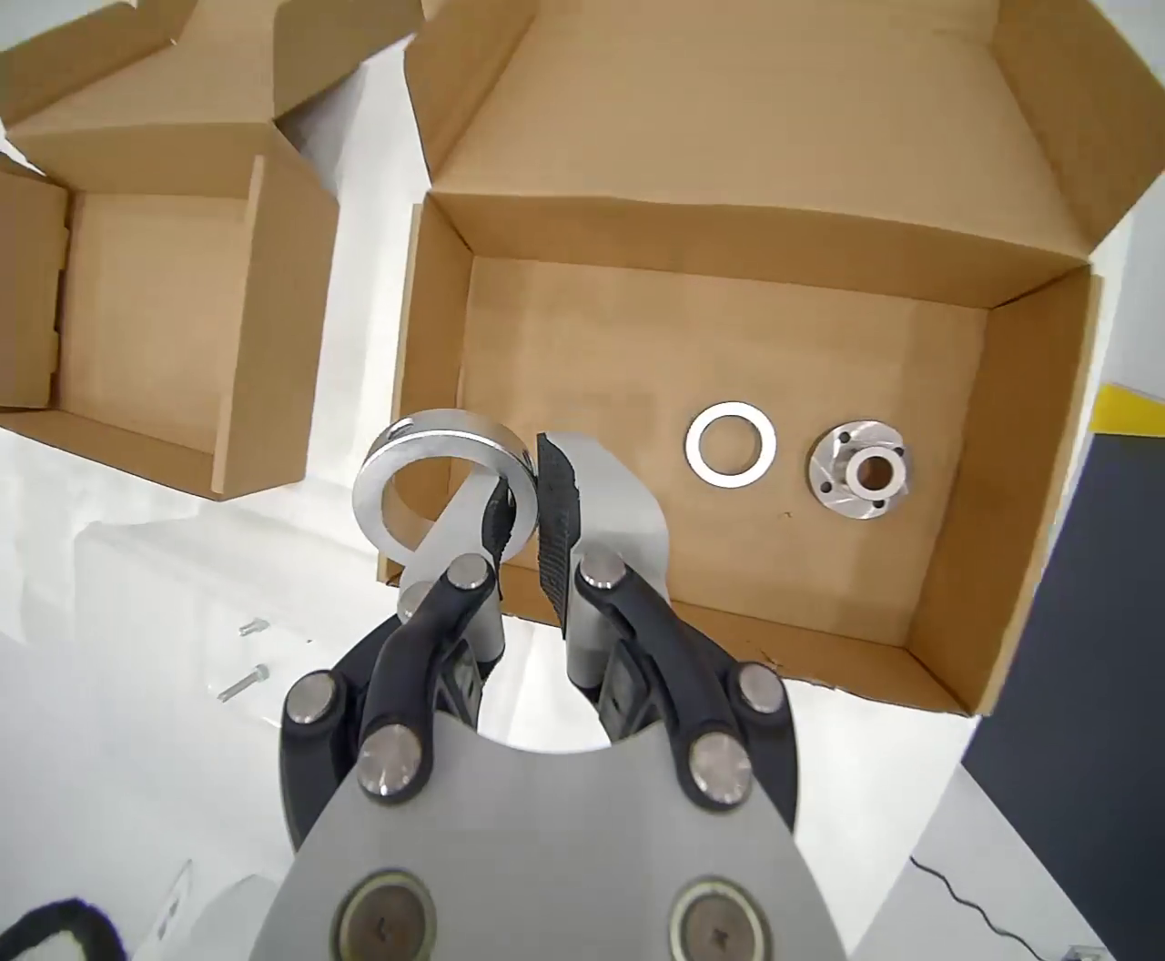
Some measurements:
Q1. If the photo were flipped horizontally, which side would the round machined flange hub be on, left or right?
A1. left

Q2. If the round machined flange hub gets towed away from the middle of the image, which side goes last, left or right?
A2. left

